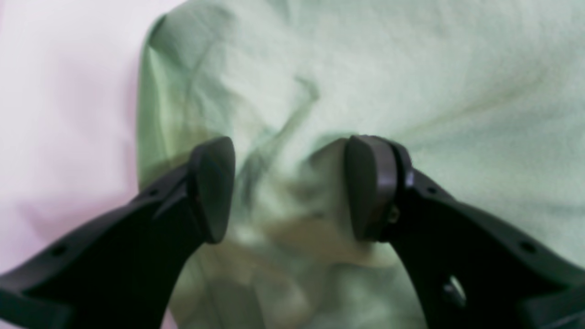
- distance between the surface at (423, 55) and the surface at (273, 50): 2.8 in
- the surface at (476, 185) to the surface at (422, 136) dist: 1.3 in
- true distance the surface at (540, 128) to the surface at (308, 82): 4.5 in
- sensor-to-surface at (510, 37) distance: 4.6 in
